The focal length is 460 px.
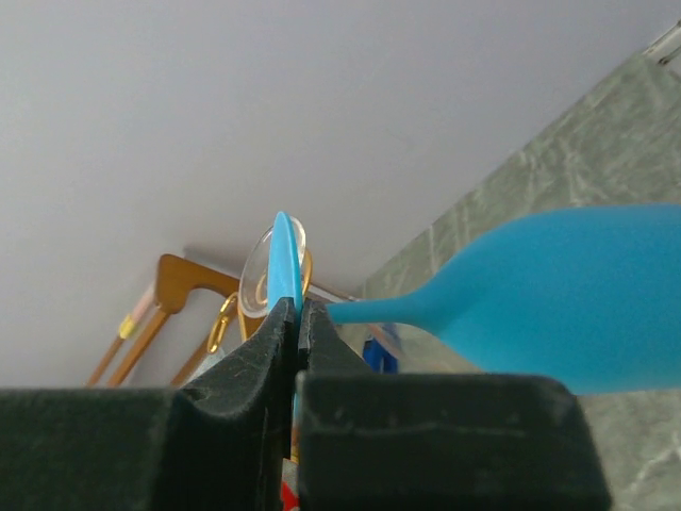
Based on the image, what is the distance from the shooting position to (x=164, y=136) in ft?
1.80

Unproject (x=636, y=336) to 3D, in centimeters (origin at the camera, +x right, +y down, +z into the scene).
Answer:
(10.4, 2.9, 16.6)

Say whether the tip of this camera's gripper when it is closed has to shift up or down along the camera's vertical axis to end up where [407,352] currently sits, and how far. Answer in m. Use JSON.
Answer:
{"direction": "down", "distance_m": 0.118}

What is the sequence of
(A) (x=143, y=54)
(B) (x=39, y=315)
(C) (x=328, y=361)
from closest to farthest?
(C) (x=328, y=361)
(A) (x=143, y=54)
(B) (x=39, y=315)

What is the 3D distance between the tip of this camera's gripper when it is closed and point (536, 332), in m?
0.08

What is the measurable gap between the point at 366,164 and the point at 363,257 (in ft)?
0.58

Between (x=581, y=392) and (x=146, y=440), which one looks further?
(x=581, y=392)

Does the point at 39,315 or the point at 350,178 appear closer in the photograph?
the point at 350,178

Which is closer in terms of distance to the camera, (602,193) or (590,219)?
(590,219)

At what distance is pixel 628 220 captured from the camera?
0.18 m

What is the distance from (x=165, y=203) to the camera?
0.62 metres

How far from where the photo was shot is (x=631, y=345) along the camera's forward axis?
6.58 inches

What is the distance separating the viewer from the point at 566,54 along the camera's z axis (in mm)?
539

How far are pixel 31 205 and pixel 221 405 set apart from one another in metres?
0.69

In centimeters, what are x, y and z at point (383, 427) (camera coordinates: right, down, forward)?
(0.3, 1.2, 3.3)

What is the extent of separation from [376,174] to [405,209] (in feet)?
0.27

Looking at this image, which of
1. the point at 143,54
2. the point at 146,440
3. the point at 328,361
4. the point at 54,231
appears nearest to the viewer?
the point at 146,440

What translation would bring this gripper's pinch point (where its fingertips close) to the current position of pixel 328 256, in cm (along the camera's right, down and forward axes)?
(-0.8, -1.7, 58.4)

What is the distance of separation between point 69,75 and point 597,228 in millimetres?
531

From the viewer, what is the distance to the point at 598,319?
0.538ft

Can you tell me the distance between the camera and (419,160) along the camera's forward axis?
622 millimetres

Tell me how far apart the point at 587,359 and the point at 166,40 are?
0.48 metres

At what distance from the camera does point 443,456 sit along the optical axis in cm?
3.2

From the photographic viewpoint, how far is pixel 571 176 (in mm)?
548

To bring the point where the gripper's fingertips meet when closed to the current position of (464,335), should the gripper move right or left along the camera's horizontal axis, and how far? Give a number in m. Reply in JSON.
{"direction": "right", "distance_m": 0.059}

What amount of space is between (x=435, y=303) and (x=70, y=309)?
2.466 ft

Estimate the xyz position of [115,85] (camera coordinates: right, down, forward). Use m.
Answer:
(-0.250, -0.189, 0.499)
